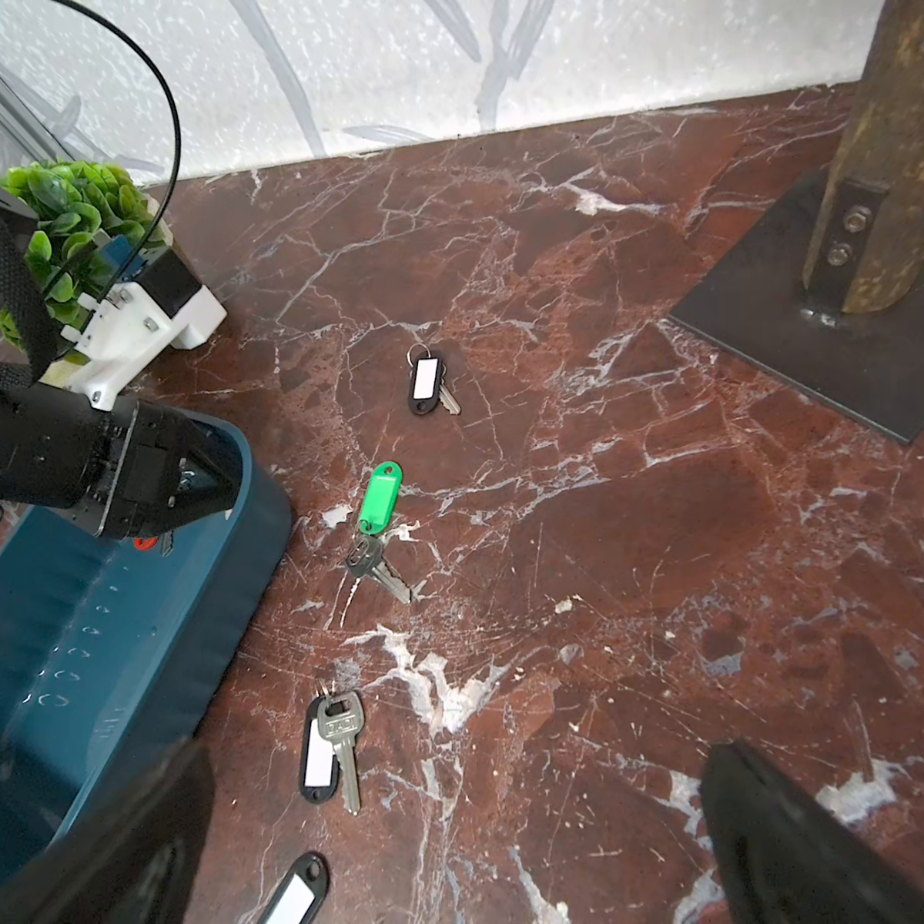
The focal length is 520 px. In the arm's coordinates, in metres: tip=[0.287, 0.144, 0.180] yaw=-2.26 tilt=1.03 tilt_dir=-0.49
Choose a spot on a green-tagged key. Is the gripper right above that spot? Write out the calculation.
Green-tagged key: at (376, 508)
Spot straight below the gripper: (576, 783)
Offset right in the image ≈ -0.111 m
Offset up in the image ≈ 0.142 m
Image right, in the arm's axes = (cos(yaw), sin(yaw)) = (cos(-2.26), sin(-2.26)) = (-0.636, -0.772)
Image up, in the arm's axes = (-sin(yaw), cos(yaw)) = (0.772, -0.636)
Move = offset right * image right + offset up * image up = -0.111 * (-0.636, -0.772) + 0.142 * (0.772, -0.636) = (0.180, -0.005) m
Goal = tip + move = (0.287, 0.144) + (0.180, -0.005) = (0.467, 0.139) m
Distance to move = sqrt(0.180^2 + (-0.005)^2) = 0.180 m
Lined up (within 0.02 m)? 0.180 >= 0.02, so no
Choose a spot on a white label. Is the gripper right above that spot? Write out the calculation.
White label: at (423, 390)
Spot straight below the gripper: (576, 783)
Offset right in the image ≈ -0.081 m
Offset up in the image ≈ 0.223 m
Image right, in the arm's axes = (cos(yaw), sin(yaw)) = (cos(-2.26), sin(-2.26)) = (-0.636, -0.772)
Image up, in the arm's axes = (-sin(yaw), cos(yaw)) = (0.772, -0.636)
Move = offset right * image right + offset up * image up = -0.081 * (-0.636, -0.772) + 0.223 * (0.772, -0.636) = (0.224, -0.079) m
Goal = tip + move = (0.287, 0.144) + (0.224, -0.079) = (0.511, 0.065) m
Distance to move = sqrt(0.224^2 + (-0.079)^2) = 0.238 m
Lined up (within 0.02 m)? 0.238 >= 0.02, so no
